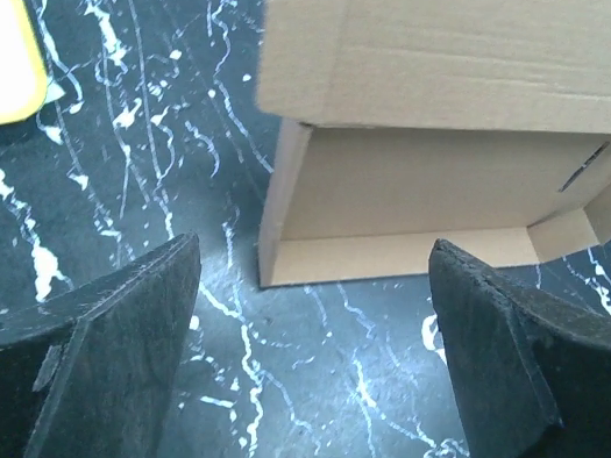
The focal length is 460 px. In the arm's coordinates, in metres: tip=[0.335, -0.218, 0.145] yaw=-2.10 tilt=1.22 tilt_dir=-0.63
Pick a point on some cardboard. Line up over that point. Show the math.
Cardboard: at (492, 19)
Spot straight below the gripper: (252, 292)
Gap right in the image ~ 0.050 m
Gap up in the image ~ 0.071 m
Image right, in the arm's axes = (cos(yaw), sin(yaw)) = (cos(-2.10), sin(-2.10)) = (-0.505, -0.863)
Image up, in the arm's axes = (-sin(yaw), cos(yaw)) = (0.863, -0.505)
Move = gap right * image right + gap up * image up = 0.050 * (-0.505, -0.863) + 0.071 * (0.863, -0.505) = (0.036, -0.079) m
Target = tip + move = (0.335, -0.218) + (0.036, -0.079) = (0.371, -0.297) m
Distance to move = sqrt(0.036**2 + (-0.079)**2) = 0.087 m
Lined up already (within 0.02 m)? 0.087 >= 0.02, so no
